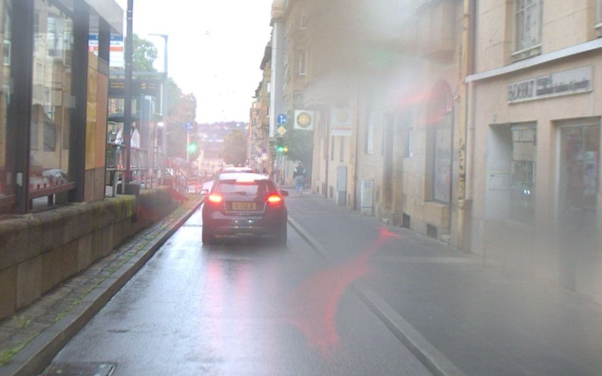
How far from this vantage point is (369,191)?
31878 mm

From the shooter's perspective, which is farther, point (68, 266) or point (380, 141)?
point (380, 141)

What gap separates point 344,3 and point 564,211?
2668cm

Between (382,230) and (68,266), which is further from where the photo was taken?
(382,230)

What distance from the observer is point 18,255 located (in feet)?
28.1

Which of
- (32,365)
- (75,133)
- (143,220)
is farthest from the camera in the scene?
(143,220)

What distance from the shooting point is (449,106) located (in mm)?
22103

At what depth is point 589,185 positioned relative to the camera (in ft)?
42.7

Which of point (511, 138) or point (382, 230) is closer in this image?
point (511, 138)

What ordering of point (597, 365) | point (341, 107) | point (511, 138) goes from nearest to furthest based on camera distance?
point (597, 365) < point (511, 138) < point (341, 107)

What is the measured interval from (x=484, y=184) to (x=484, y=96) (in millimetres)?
1509

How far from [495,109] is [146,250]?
21.1 feet

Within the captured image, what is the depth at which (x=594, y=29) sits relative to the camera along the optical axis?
41.5 ft

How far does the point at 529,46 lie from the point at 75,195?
7462 millimetres

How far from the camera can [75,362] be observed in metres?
8.00

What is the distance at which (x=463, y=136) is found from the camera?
63.3 ft

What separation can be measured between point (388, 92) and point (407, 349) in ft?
63.9

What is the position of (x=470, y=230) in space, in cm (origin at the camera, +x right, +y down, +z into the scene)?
(312, 75, 1857)

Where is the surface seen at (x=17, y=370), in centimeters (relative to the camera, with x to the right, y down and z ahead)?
(-200, 123, 700)

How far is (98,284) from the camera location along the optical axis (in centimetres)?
1207

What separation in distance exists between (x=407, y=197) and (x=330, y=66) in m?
14.8

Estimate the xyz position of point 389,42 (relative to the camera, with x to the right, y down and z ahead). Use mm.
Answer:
(2466, -3892, 27961)

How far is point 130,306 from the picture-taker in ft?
37.1
